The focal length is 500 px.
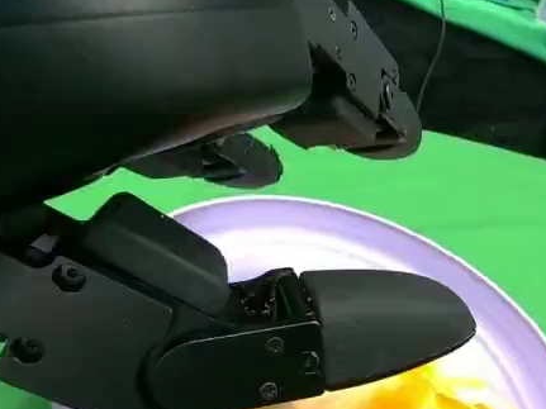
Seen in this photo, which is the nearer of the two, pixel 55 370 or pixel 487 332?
pixel 55 370

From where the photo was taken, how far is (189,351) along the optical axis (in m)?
0.09

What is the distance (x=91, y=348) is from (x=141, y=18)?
0.05 meters

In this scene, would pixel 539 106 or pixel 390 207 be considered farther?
pixel 539 106

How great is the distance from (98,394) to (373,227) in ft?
0.64

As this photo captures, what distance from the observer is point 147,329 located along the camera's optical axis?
0.09 m

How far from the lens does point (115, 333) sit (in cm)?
8.7

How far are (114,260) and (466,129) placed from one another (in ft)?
2.60

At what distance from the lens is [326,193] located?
0.33 metres

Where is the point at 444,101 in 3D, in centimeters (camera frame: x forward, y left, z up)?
(77.6, -27.0, 16.3)

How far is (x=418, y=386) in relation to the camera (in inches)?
5.53

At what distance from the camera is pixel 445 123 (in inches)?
31.24

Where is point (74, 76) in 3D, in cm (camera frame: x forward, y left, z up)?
(5.9, 2.2, 1.4)

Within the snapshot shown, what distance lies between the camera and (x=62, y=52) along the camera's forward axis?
5.9 cm

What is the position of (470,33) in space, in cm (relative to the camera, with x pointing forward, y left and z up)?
(71.9, -28.9, 25.1)

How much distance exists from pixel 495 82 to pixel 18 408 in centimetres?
76.6

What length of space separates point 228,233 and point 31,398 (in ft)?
0.36

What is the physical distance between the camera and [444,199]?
1.162 feet

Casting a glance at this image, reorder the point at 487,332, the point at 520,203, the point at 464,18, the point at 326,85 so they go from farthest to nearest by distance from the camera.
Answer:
the point at 464,18 > the point at 520,203 > the point at 487,332 > the point at 326,85

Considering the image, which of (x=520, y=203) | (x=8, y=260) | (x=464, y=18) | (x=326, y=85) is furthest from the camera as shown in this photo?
(x=464, y=18)

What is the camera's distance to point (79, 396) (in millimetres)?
87
